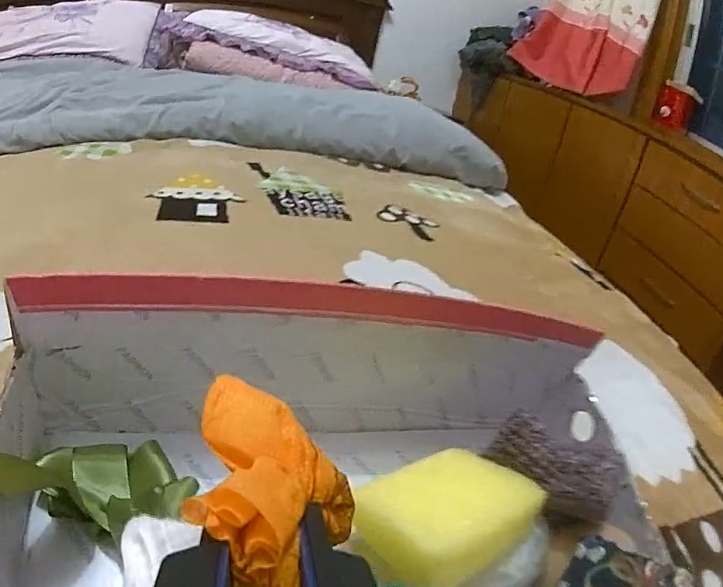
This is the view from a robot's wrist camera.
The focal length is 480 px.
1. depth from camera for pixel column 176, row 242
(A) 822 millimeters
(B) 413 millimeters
B
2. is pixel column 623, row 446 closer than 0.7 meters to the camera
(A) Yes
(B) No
A
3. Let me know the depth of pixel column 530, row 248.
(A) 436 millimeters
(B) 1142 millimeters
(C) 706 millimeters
C
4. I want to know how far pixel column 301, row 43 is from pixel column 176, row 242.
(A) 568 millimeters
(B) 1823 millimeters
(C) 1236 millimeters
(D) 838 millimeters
C
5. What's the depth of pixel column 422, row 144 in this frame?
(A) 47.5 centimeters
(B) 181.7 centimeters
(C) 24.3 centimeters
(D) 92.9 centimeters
D
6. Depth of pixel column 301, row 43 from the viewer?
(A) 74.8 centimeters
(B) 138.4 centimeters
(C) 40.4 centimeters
B
